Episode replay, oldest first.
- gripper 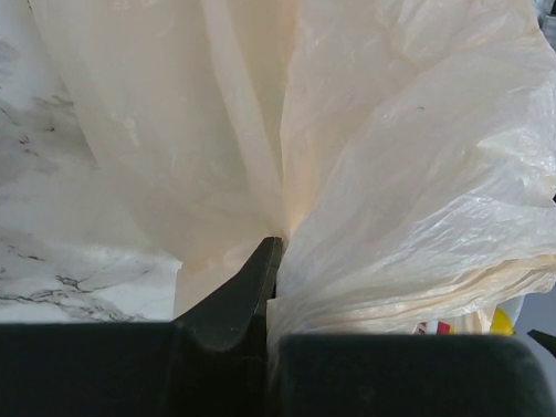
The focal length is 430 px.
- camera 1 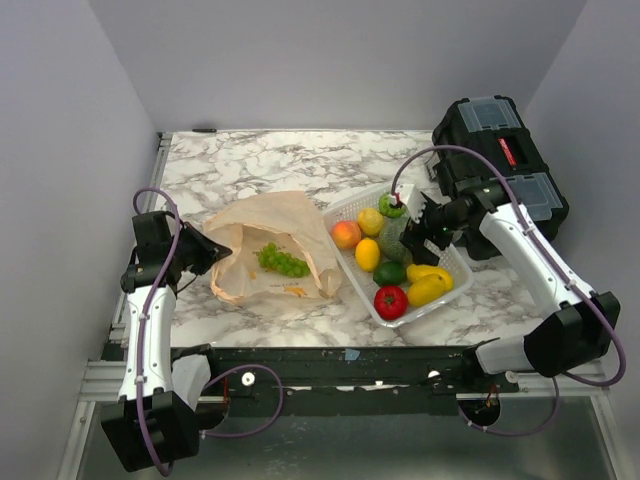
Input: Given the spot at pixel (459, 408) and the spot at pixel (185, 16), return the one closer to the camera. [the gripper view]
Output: The spot at pixel (459, 408)
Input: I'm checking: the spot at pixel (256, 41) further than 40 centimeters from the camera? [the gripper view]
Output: Nope
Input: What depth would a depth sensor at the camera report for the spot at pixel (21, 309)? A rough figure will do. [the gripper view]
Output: Approx. 25 centimeters
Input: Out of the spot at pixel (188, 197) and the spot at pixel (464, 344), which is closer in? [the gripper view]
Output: The spot at pixel (464, 344)
